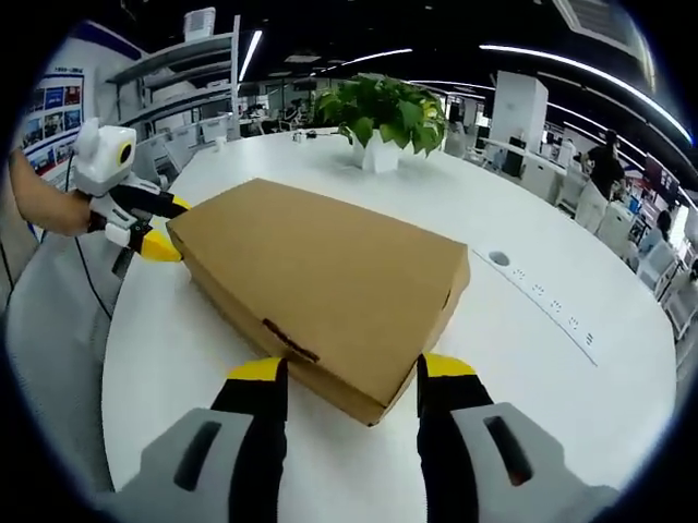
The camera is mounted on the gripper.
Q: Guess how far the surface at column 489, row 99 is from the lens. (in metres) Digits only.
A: 3.848
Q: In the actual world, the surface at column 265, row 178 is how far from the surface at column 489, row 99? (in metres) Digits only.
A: 6.085
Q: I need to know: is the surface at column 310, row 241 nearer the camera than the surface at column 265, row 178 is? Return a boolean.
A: True
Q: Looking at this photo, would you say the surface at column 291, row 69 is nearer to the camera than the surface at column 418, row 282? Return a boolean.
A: False
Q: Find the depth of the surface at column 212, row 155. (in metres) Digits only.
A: 0.980
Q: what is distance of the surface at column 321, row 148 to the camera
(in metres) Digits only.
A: 0.889
